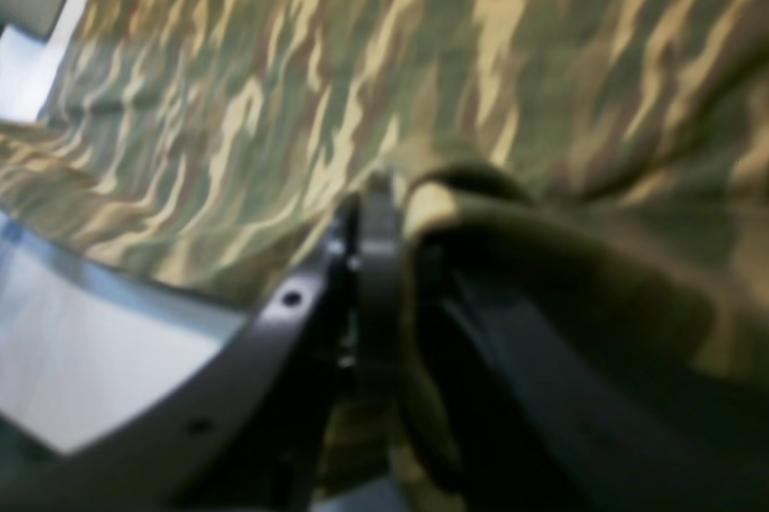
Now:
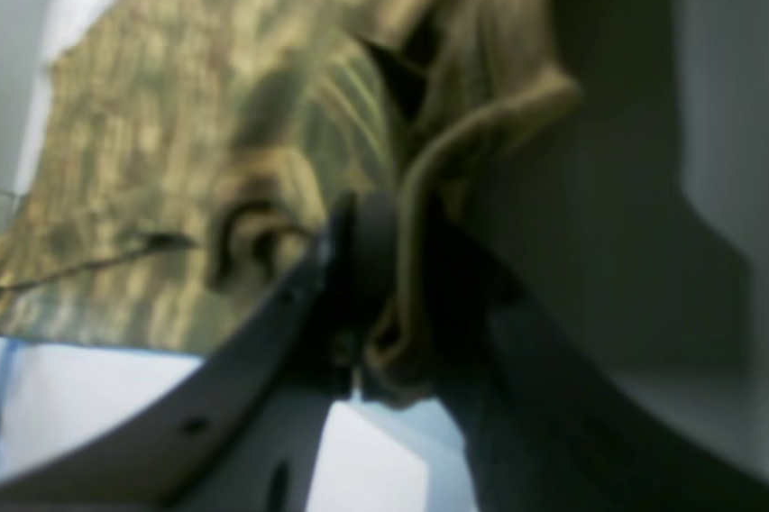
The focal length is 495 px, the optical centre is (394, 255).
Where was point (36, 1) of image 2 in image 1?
out of view
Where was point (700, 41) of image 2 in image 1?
out of view
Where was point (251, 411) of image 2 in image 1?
on the gripper
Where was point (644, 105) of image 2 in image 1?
out of view
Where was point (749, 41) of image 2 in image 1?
out of view
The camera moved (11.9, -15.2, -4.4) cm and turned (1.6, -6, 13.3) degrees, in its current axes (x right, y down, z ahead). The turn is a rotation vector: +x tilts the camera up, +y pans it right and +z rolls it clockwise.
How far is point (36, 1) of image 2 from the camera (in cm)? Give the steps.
In image 1: out of view, so can't triangulate
Depth by eye ≈ 64.0 cm
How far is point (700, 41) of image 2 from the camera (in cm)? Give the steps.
In image 1: out of view, so can't triangulate
Depth by eye ≈ 13.2 cm
